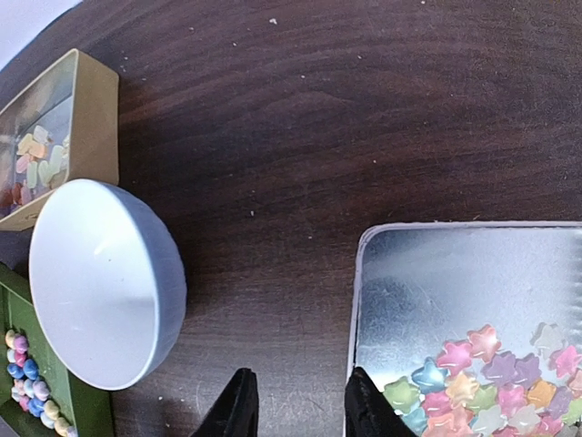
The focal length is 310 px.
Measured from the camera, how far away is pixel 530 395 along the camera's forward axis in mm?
133

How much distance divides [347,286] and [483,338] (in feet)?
0.29

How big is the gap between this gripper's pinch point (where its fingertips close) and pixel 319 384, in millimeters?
90

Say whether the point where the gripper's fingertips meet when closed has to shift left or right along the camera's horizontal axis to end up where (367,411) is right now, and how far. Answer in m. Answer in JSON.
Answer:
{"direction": "right", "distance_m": 0.016}

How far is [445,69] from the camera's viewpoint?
0.529ft

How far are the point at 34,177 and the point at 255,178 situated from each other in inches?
9.96

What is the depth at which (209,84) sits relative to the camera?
0.20 meters

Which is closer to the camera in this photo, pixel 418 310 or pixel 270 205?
pixel 418 310

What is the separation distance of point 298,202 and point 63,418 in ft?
1.11

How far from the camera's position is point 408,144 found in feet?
0.54

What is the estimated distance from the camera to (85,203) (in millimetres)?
156

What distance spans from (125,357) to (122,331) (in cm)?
2.1

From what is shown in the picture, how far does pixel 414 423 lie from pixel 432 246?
4.31 inches

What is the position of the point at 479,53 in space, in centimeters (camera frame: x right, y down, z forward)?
(11.9, -10.6, 15.6)

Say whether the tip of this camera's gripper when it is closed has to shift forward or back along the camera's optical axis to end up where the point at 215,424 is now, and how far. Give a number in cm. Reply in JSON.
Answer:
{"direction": "back", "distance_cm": 3.1}

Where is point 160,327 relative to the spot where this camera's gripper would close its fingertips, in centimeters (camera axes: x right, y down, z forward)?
(-6.3, -0.4, 3.3)

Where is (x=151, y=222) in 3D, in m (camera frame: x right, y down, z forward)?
(-0.070, 0.003, 0.139)

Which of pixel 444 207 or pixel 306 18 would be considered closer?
pixel 444 207

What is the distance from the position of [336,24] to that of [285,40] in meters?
0.04

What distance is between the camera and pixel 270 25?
189 mm

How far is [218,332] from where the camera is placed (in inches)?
7.27

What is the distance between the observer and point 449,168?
0.16 m

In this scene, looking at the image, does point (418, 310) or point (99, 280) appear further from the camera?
point (99, 280)

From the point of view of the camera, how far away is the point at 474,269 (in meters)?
0.15

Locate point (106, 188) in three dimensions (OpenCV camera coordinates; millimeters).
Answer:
(-94, -14, 133)
